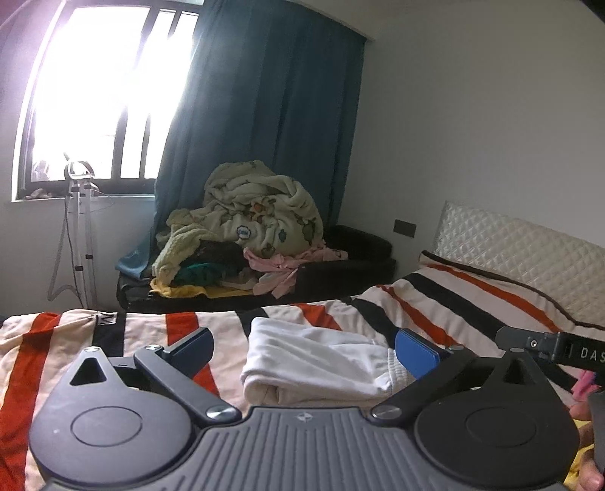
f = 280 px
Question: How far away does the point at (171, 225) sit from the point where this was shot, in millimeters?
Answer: About 1485 mm.

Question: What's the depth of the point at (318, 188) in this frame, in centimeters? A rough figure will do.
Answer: About 209 cm from the camera.

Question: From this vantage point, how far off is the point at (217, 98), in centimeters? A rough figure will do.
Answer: It's 149 cm away.

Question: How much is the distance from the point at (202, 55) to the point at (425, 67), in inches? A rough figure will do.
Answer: Around 56 in, point to point.

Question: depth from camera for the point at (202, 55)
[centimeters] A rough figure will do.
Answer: I'd say 133 cm.

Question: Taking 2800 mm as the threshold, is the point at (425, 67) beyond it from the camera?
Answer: No

